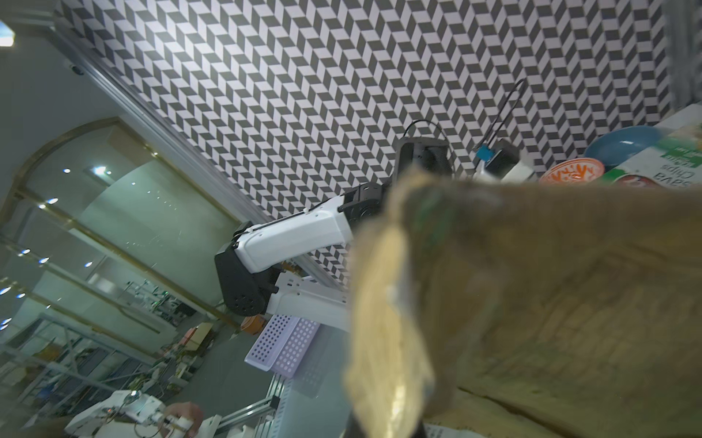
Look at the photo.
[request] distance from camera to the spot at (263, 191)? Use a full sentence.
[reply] Relative to the camera, the spot at (263, 191) sits at a depth of 26.6 inches.
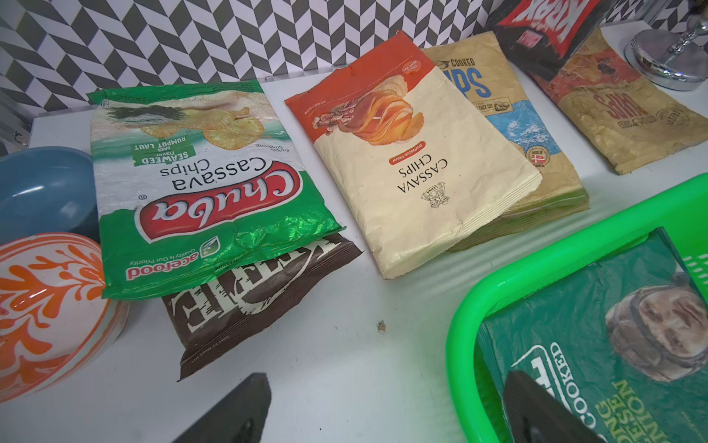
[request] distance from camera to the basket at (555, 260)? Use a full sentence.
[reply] Relative to the camera, the basket at (555, 260) sits at a depth of 7.2 inches.
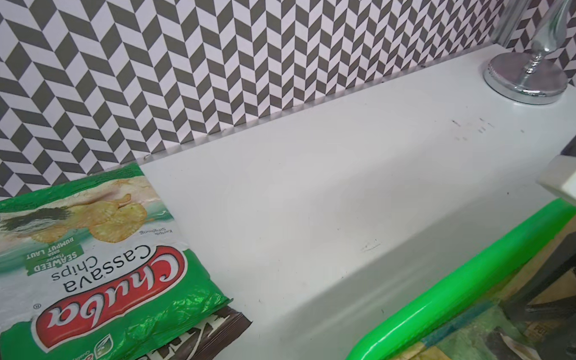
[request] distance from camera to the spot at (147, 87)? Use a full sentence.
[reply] Relative to the camera, the spot at (147, 87) sits at a depth of 16.9 inches.
